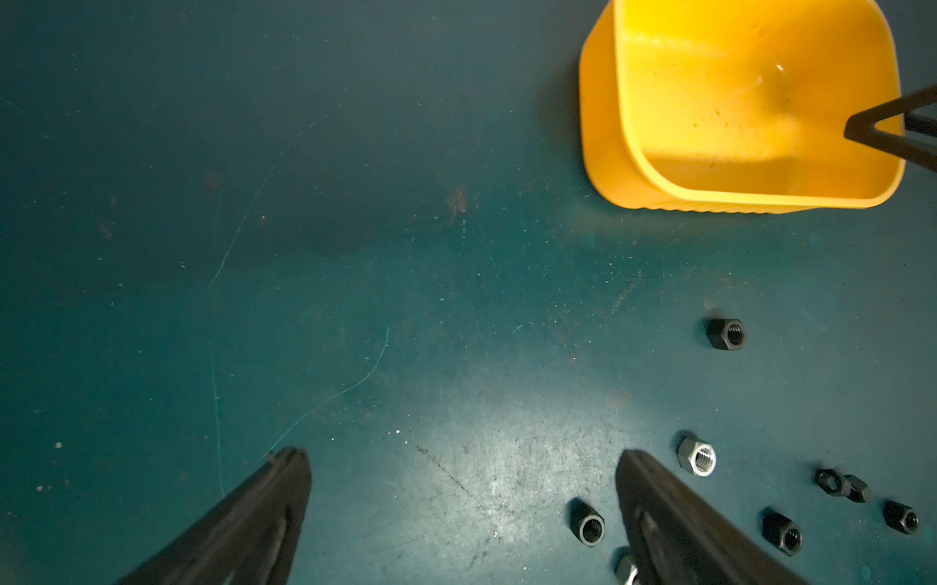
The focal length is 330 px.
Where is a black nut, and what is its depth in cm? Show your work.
Pixel: (727, 330)
Edges: (707, 333), (746, 335)
Span in pixels = √((746 - 707)² + (335 - 333)²) = 39 px
Real span ≈ 3.1 cm
Depth = focal length × real span / span in pixels = 330 × 3.1 / 39 = 26.2 cm
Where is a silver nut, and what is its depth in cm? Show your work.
Pixel: (694, 454)
Edges: (679, 448), (715, 466)
Span in pixels = √((715 - 679)² + (466 - 448)²) = 40 px
Real span ≈ 3.0 cm
Depth = focal length × real span / span in pixels = 330 × 3.0 / 40 = 24.8 cm
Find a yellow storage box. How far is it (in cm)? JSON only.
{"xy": [723, 90], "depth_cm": 29.4}
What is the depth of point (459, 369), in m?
0.23
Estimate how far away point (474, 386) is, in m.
0.23
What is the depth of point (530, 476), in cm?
23.8
